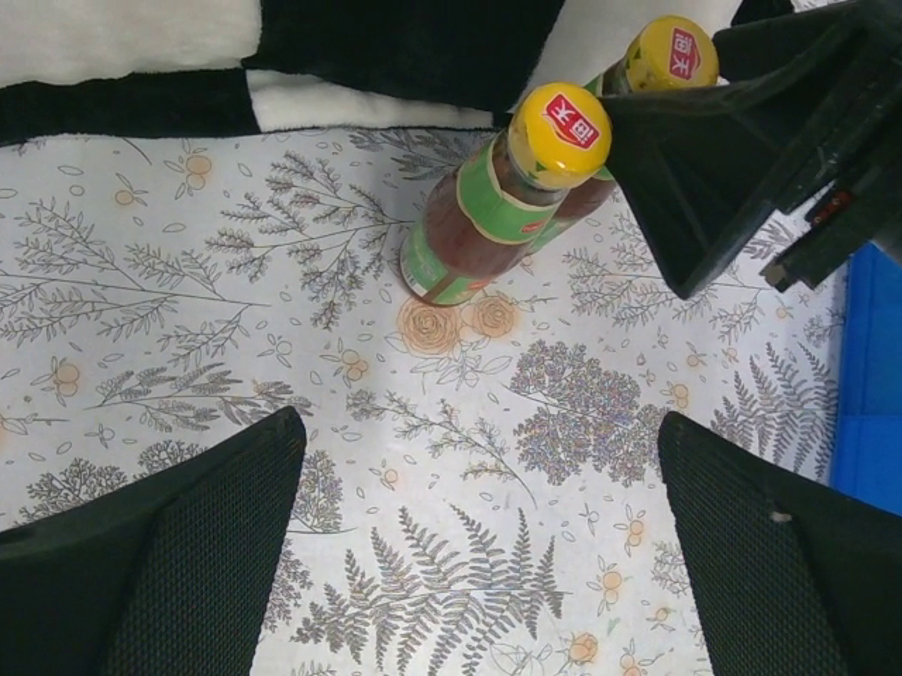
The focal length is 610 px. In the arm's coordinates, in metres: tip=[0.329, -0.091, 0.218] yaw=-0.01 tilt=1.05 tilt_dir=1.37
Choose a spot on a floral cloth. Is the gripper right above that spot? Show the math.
Floral cloth: at (147, 288)
Going straight down, the gripper lands at: (373, 430)
Gap right in the image ≈ -0.122 m
Gap up in the image ≈ 0.074 m
Image right, in the arm's axes = (cos(yaw), sin(yaw)) = (cos(-0.01), sin(-0.01)) = (1.000, -0.010)
Image up, in the arm's axes = (-sin(yaw), cos(yaw)) = (0.010, 1.000)
Move = gap right × image right + gap up × image up = -0.122 × (1.000, -0.010) + 0.074 × (0.010, 1.000) = (-0.121, 0.075) m
New position = tip + move = (0.329, -0.091) + (-0.121, 0.075) = (0.208, -0.016) m
Length of the move = √((-0.121)² + 0.075²) = 0.142 m
Lined up (within 0.02 m)? 0.142 ≥ 0.02, so no
